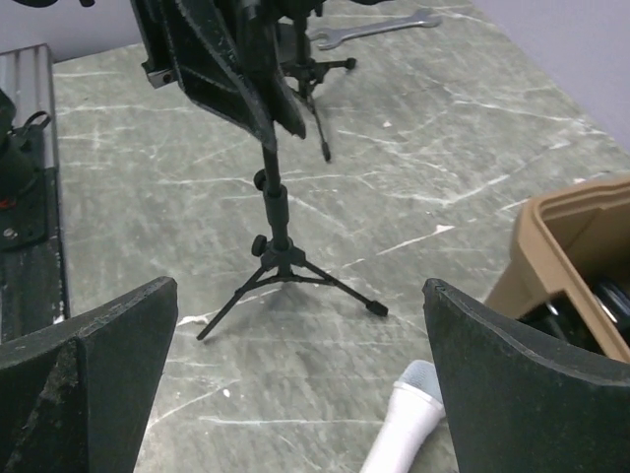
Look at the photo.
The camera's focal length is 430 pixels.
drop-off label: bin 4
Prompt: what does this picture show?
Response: a grey marbled surface seen from a gripper's camera, with small black tripod stands, a wrench, a white microphone-like object and a tan bin on it.

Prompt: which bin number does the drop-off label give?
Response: bin 4

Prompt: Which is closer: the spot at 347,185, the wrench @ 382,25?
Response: The spot at 347,185 is closer to the camera.

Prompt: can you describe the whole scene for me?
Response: two dark gripper fingers reach in from the bottom corners over a grey, marble-patterned surface. a black tripod stand is near the middle with another one behind it, and a metal wrench lies at the back. there's a white object that looks like a microphone at the bottom, a tan bin on the right, and a metal rail with black parts on the left.

